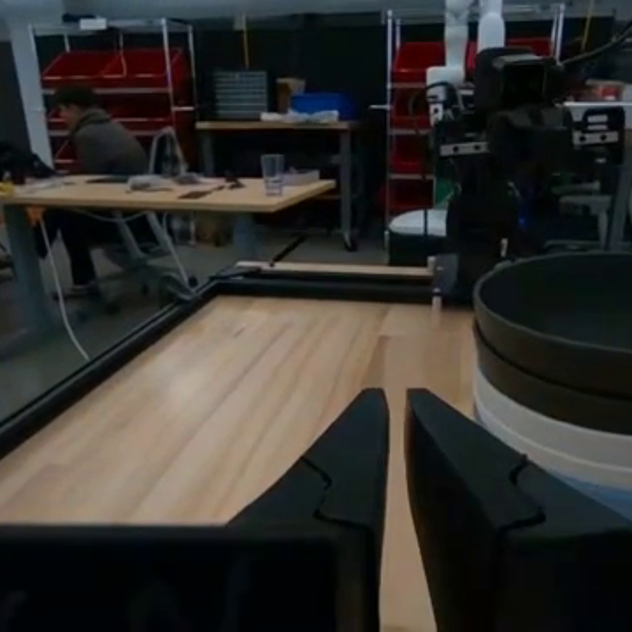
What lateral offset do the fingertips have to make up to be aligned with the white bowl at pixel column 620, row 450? 0.110 m right.
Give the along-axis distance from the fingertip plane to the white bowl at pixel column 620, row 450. 0.123 m.
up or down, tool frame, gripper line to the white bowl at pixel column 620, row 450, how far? 0.086 m down.
